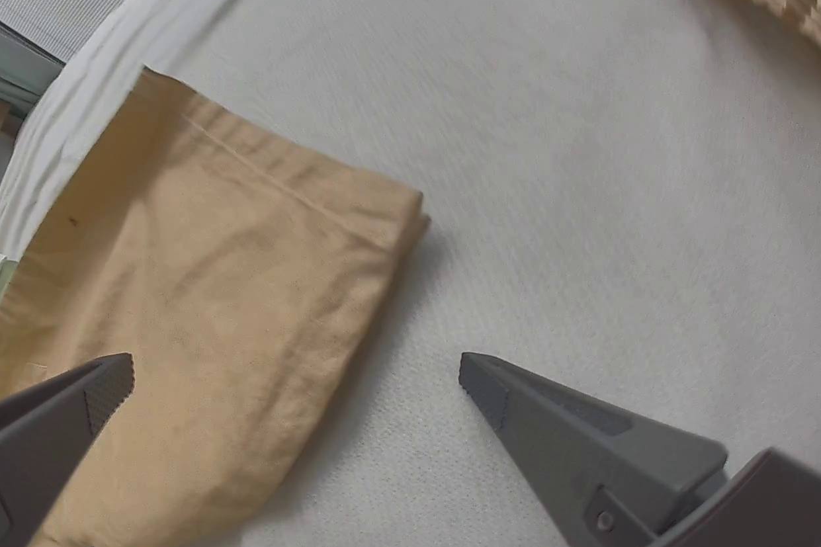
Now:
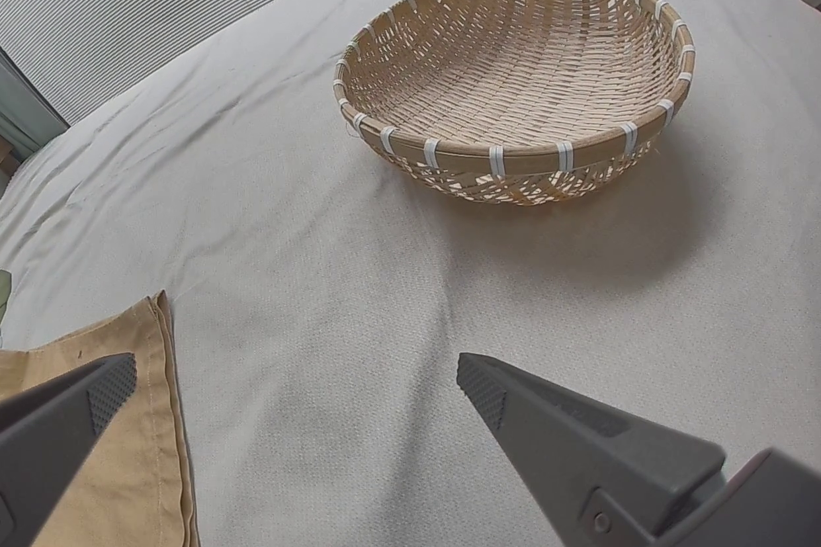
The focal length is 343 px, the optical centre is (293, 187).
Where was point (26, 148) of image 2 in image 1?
[25, 103]
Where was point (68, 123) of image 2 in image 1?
[63, 61]
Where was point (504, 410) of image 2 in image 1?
on the gripper
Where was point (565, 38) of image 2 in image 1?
out of view
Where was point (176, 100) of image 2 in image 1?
out of view
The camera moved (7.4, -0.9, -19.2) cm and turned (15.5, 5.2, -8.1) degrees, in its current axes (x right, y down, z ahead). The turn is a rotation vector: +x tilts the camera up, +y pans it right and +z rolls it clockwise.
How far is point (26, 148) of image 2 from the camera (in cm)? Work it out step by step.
Same point in image 1: (25, 103)
Lens distortion: too large to triangulate
Estimated depth ≈ 122.3 cm
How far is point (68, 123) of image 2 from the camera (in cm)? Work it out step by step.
Same point in image 1: (63, 61)
Lens distortion: too large to triangulate
Estimated depth ≈ 133.1 cm
